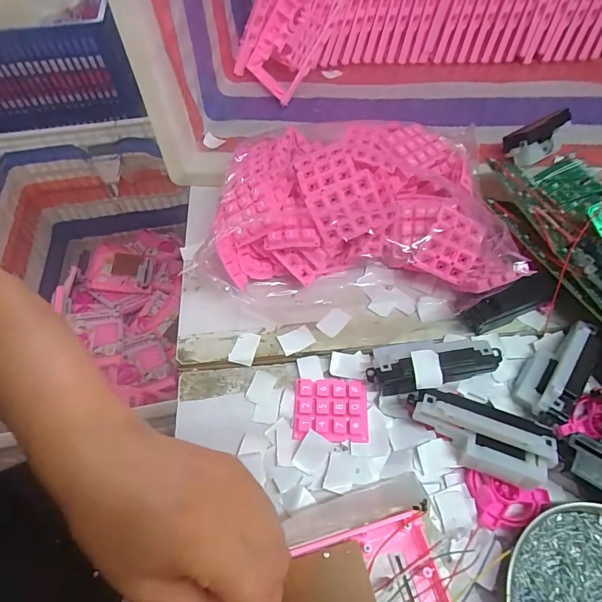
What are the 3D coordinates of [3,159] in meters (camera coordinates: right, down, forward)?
(-0.787, -0.373, 1.007)

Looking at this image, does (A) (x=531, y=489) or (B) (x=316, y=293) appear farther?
(B) (x=316, y=293)

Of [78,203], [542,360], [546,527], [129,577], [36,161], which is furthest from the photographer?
[78,203]

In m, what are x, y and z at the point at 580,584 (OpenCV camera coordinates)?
(0.184, 0.186, 0.250)

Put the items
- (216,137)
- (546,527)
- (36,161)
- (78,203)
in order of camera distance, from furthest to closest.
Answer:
1. (78,203)
2. (36,161)
3. (216,137)
4. (546,527)

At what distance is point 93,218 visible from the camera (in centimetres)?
121.5

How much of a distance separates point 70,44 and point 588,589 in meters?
1.96

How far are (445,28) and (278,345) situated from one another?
551mm

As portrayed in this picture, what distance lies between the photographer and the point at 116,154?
106.0cm

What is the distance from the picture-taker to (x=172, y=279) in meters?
1.12

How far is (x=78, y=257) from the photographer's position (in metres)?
1.29

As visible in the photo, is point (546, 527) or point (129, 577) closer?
point (129, 577)

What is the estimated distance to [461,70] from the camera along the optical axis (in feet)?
1.94

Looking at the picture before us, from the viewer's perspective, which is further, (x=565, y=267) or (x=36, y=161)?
(x=36, y=161)

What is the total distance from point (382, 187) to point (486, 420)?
0.713 feet

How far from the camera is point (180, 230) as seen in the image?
4.267 ft

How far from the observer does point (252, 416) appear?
31.9cm

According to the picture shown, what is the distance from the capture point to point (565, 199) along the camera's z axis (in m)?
0.41

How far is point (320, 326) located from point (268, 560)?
0.664 feet

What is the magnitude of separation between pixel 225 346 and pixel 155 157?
3.041 feet

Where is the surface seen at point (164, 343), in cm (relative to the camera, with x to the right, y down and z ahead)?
(-35.1, 10.8, 98.0)

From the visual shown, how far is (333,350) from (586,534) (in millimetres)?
218

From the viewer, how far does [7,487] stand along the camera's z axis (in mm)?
333
